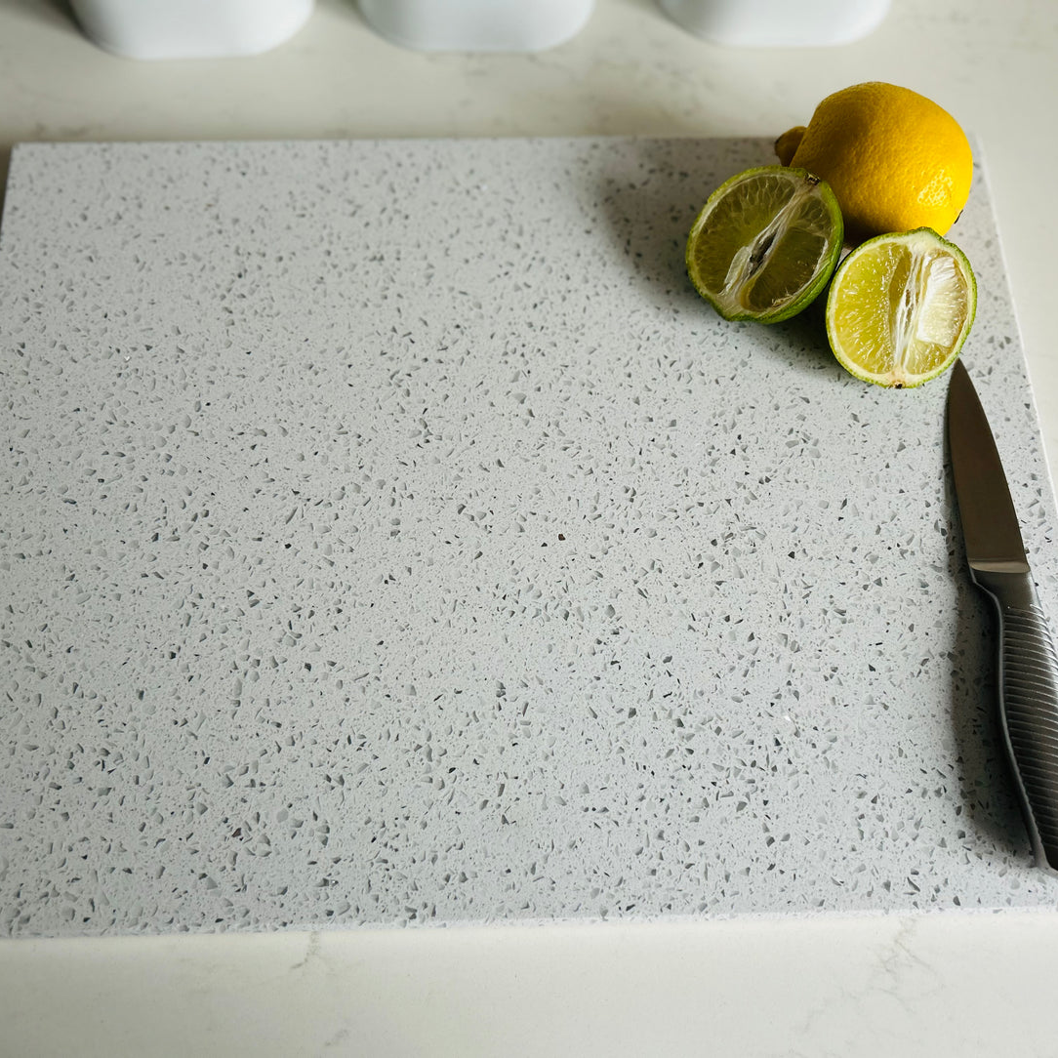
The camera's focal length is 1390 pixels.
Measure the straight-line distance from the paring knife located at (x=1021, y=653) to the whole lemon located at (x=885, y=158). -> About 7.2 inches.
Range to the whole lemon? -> About 19.7 inches.
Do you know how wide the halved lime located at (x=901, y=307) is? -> About 2.1 inches.
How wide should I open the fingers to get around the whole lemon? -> About 2.3 inches.
